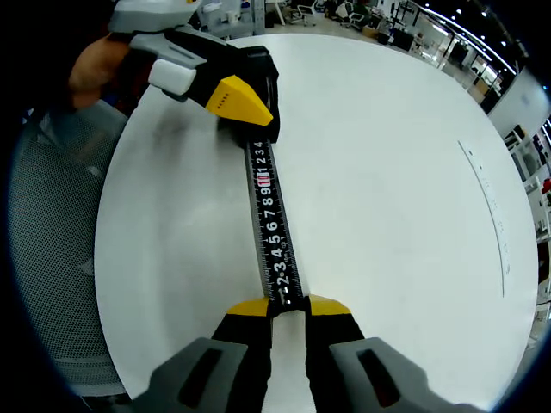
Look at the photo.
How far from the camera would you say the blade at <271, 224> is? Roughly is fine. about 12 centimeters
The spot at pixel <180, 342> or the spot at pixel <290, 143>, farther from camera? the spot at pixel <290, 143>
Report the depth value at the spot at pixel <379, 186>. Roughly is fine. about 16 centimeters
the depth at the spot at pixel <247, 151>? Roughly is fine. about 15 centimeters
So how far away from us is the spot at pixel <170, 151> in this picture? Roughly is fine. about 17 centimeters
Is the spot at pixel <243, 88> less than 8 centimeters from the camera? (yes/no) no
What distance separates the spot at pixel <243, 88> from the blade at <271, 224>? Roughly is fine. about 10 centimeters
At what distance from the camera does the spot at pixel <427, 277> appear? Roughly is fine. about 13 centimeters
